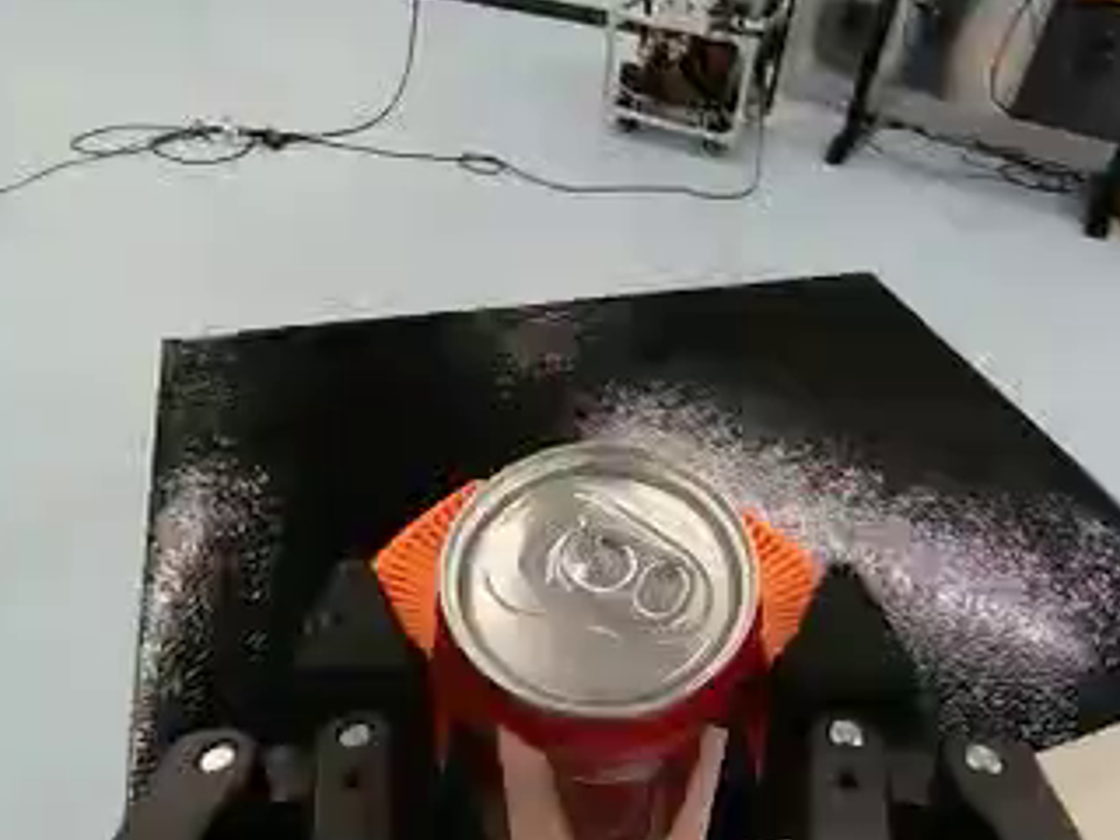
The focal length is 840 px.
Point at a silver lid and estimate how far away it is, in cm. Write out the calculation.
Position in the image: (593, 526)
Edge pixels: (439, 581), (757, 581)
Apparent span = 757 - 439 = 318 px
Physical span ≈ 6.0 cm
Depth = focal length × physical span / apparent span = 840 × 6.0 / 318 = 15.8 cm
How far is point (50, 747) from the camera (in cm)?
106.7
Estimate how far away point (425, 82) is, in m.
3.153
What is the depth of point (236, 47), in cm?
322.6
